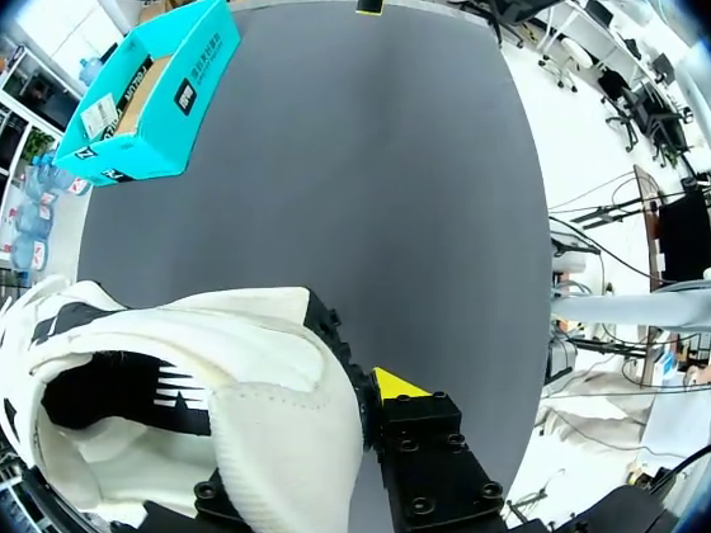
Tell me the distance from the viewpoint to point (166, 260). A rough figure will do. Write numbers in words.
thirty-seven centimetres
distance from point (354, 171) to point (447, 342)? A rough figure will do. Write numbers in words.
thirty centimetres
How far away from the viewer does point (466, 292) sit? A rough figure will do. Write numbers in words.
thirty-nine centimetres
Give the 3D distance separating point (466, 292) and point (166, 260). A rough figure will do. Write numbers in words.
forty-nine centimetres
Can you tell how much farther the camera is from point (537, 136) than from point (226, 61)? A rough figure will do. Write numbers in words.
ninety-two centimetres
Given 80 centimetres, is point (354, 171) nearer the camera than that?
yes
